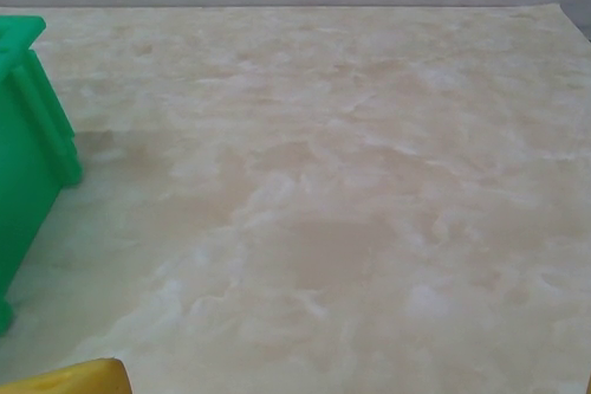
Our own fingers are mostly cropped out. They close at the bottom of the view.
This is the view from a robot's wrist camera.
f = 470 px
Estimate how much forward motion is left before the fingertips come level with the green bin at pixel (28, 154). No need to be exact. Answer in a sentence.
The gripper's remaining advance to be level with the green bin at pixel (28, 154) is 5 in.
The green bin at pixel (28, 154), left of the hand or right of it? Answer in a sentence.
To center on the green bin at pixel (28, 154), the arm must translate left.
